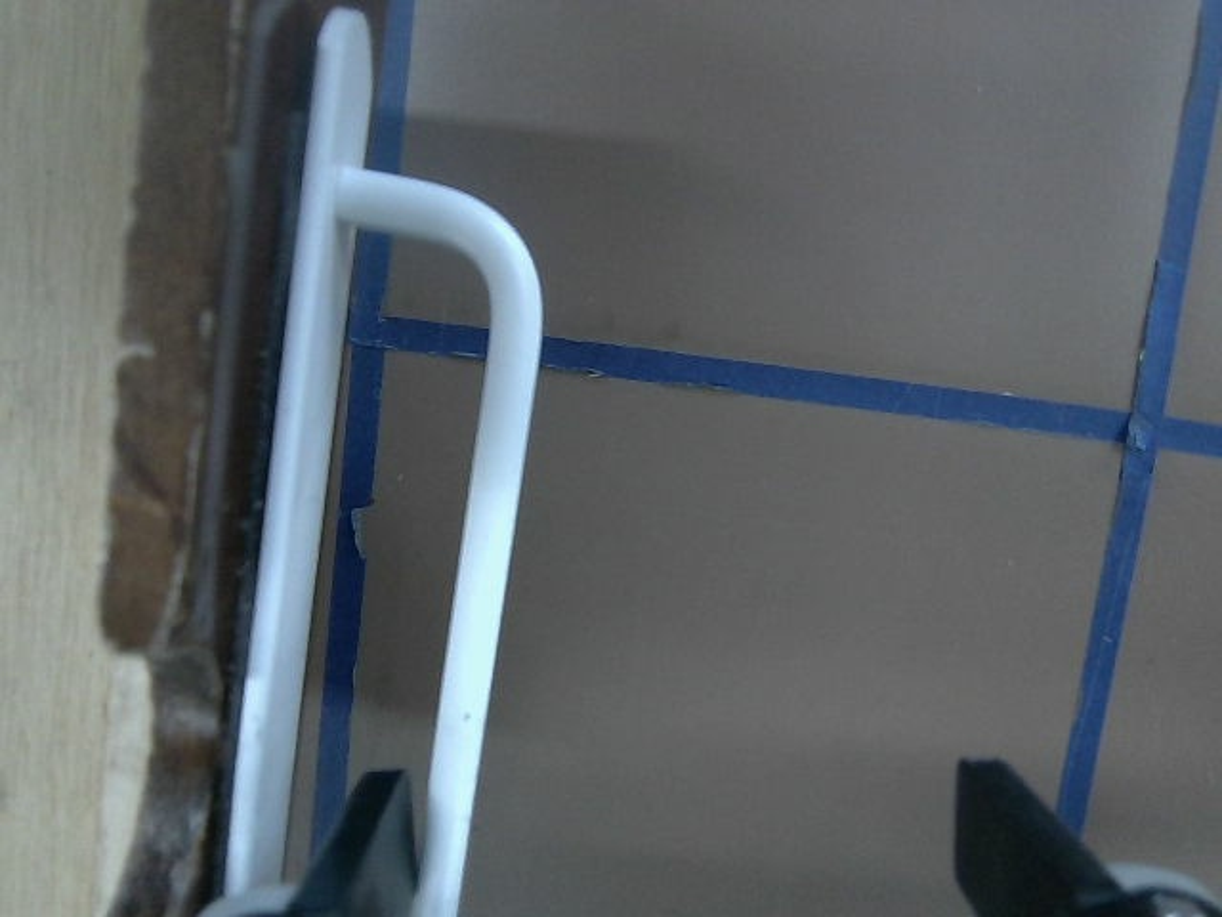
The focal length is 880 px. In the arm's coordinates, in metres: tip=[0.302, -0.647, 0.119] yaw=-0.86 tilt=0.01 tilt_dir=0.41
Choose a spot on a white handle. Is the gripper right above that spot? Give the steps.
White handle: at (346, 195)
Going straight down, the gripper lands at: (653, 615)
Gap right in the picture ≈ -0.047 m
Gap up in the picture ≈ 0.100 m
Picture right, in the arm's axes = (cos(yaw), sin(yaw)) = (cos(-0.86), sin(-0.86)) = (0.652, -0.758)
Picture up, in the arm's axes = (-sin(yaw), cos(yaw)) = (0.758, 0.652)
Move = gap right × picture right + gap up × picture up = -0.047 × (0.652, -0.758) + 0.100 × (0.758, 0.652) = (0.045, 0.101) m
Target = tip + move = (0.302, -0.647) + (0.045, 0.101) = (0.347, -0.546) m
Length of the move = √(0.045² + 0.101²) = 0.111 m
Lined up (within 0.02 m)? 0.111 ≥ 0.02, so no
